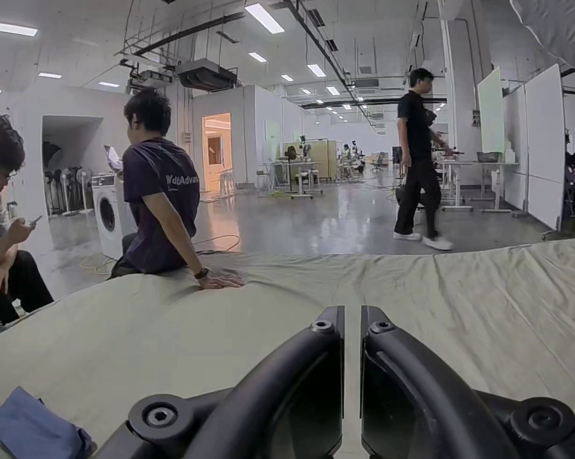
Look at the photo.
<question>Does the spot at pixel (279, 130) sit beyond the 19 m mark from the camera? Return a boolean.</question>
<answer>false</answer>
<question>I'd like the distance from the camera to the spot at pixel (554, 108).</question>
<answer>1.46 m</answer>
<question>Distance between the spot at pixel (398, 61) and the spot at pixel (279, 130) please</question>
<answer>4.04 m</answer>
